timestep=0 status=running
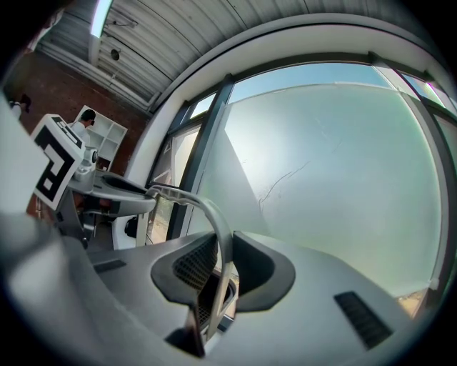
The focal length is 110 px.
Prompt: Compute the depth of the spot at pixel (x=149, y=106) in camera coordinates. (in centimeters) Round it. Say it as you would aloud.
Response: one hundred sixty-three centimetres

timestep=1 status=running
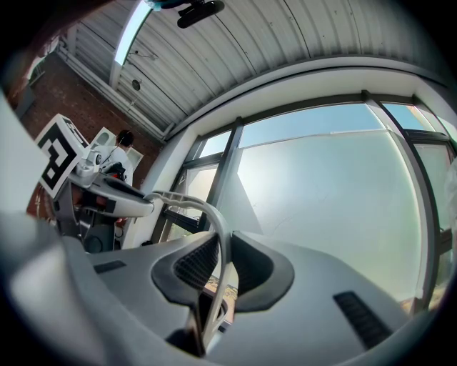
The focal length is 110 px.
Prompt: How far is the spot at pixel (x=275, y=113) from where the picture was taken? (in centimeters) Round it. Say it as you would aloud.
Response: one hundred thirteen centimetres

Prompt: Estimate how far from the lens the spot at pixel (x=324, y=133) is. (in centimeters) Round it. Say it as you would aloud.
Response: seventy centimetres

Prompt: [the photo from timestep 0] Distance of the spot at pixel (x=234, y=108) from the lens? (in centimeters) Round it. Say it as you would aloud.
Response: eighty-six centimetres

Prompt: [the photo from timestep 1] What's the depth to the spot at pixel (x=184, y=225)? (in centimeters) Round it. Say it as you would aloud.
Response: one hundred two centimetres

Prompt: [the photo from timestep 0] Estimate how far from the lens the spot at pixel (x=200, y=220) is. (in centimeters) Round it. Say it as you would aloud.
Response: sixty-eight centimetres

